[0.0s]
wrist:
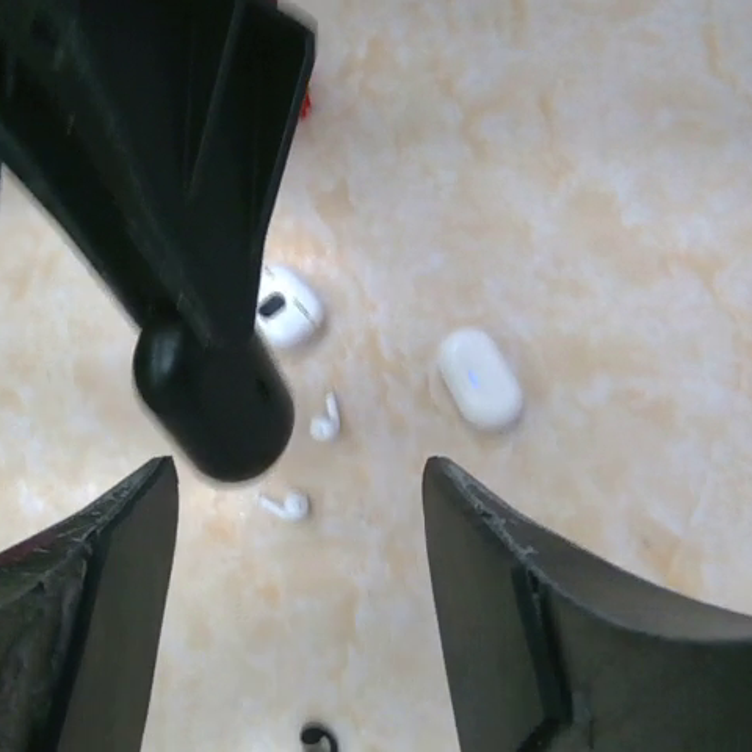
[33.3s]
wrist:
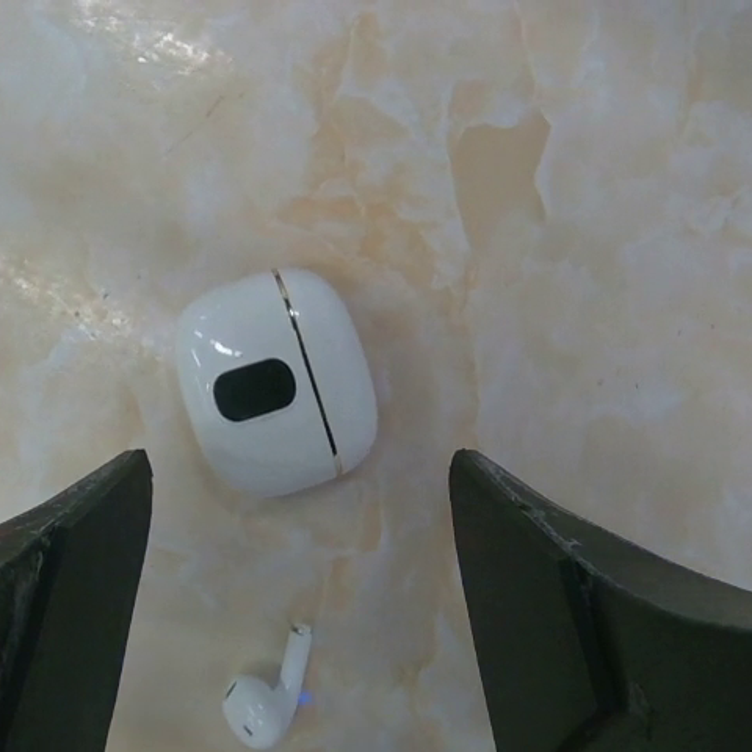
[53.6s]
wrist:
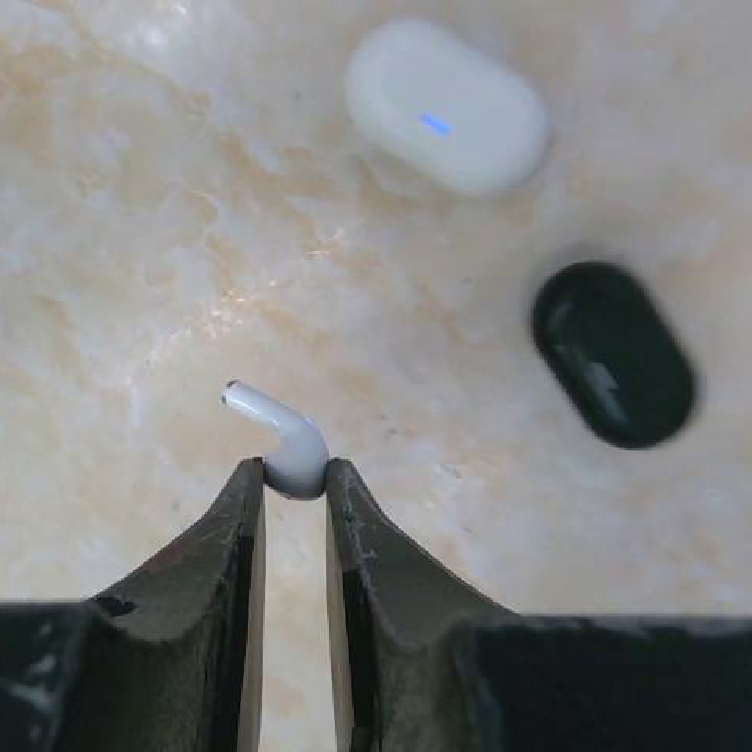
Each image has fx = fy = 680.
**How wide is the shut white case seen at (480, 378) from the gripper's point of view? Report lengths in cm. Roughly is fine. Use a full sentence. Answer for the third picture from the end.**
To fit around the shut white case seen at (480, 378), the fingers should spread 4 cm.

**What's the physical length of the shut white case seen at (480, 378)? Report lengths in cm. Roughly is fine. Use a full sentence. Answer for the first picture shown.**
The true length of the shut white case seen at (480, 378), not its pixel size, is 7 cm.

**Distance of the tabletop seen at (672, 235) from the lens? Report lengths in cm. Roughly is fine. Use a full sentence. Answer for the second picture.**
The tabletop seen at (672, 235) is at a depth of 20 cm.

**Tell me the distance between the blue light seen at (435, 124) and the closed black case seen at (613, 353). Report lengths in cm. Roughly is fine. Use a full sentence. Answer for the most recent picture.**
A string stretched from the blue light seen at (435, 124) to the closed black case seen at (613, 353) would measure 9 cm.

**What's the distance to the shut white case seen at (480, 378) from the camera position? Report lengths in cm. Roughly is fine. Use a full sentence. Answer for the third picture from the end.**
The camera is separated from the shut white case seen at (480, 378) by 41 cm.

